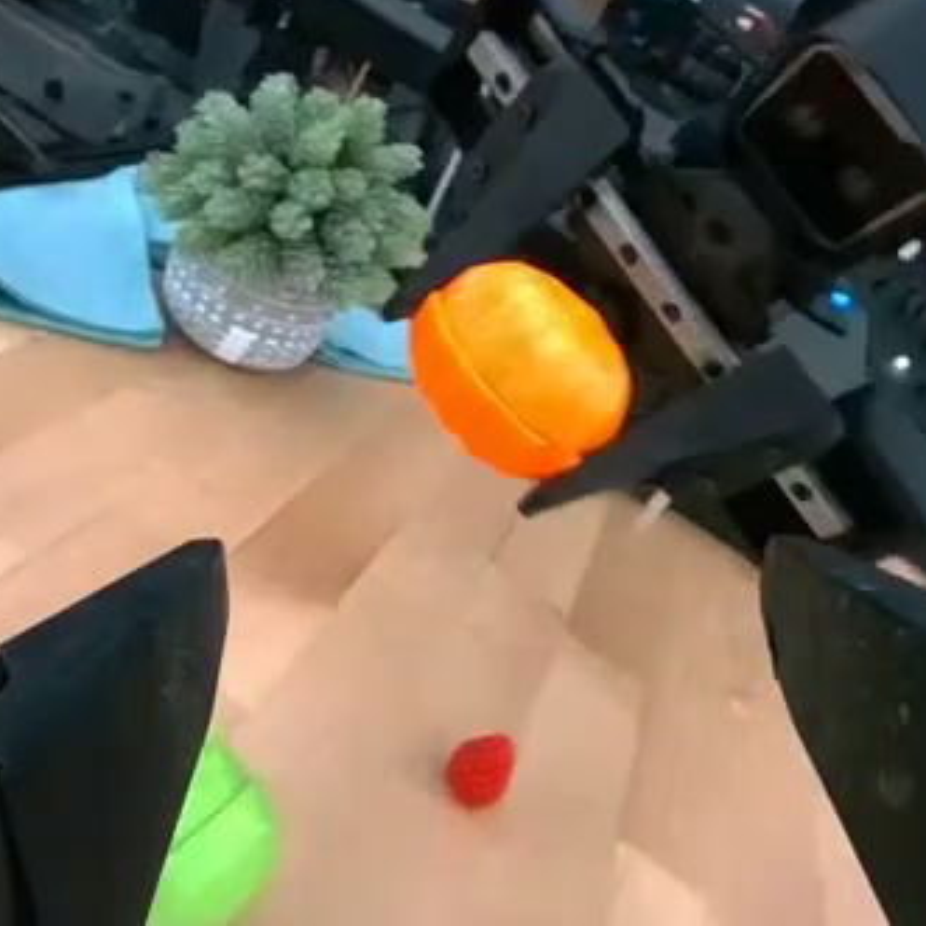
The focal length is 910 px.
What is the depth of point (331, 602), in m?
0.38
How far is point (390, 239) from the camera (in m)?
0.46
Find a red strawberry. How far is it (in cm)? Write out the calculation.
Pixel: (479, 767)
Endpoints: (479, 737), (479, 807)
Apparent span = 807 - 737 = 70 px
Physical span ~ 2.4 cm
Depth = focal length * physical span / apparent span = 910 * 2.4 / 70 = 31.2 cm
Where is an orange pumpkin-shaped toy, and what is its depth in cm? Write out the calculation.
Pixel: (524, 379)
Endpoints: (454, 281), (584, 453)
Apparent span = sqrt((584 - 454)**2 + (453 - 281)**2) = 216 px
Physical span ~ 5.0 cm
Depth = focal length * physical span / apparent span = 910 * 5.0 / 216 = 21.1 cm
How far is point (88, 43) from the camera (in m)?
3.23
